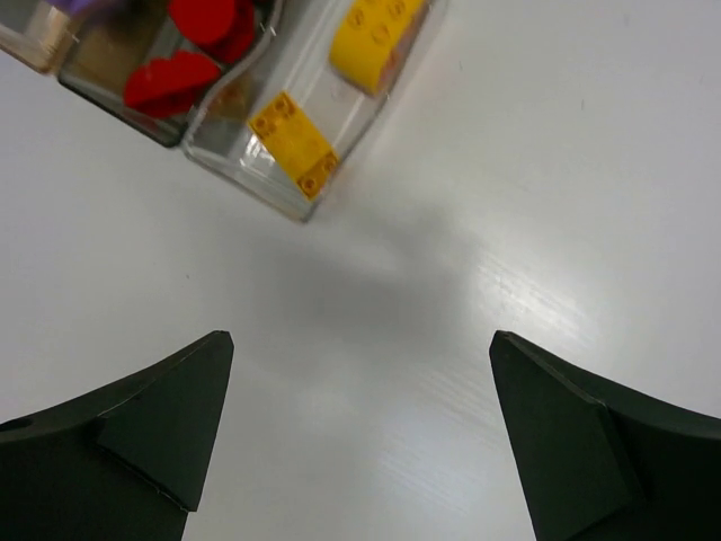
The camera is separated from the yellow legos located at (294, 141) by 26.7 cm.
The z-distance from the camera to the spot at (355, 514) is 30.7 cm.
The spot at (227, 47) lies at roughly 26.6 cm from the camera.
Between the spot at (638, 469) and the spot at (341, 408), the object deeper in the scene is the spot at (341, 408).
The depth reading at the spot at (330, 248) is 29.3 cm.
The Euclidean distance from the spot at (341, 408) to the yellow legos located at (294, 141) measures 17.7 cm.
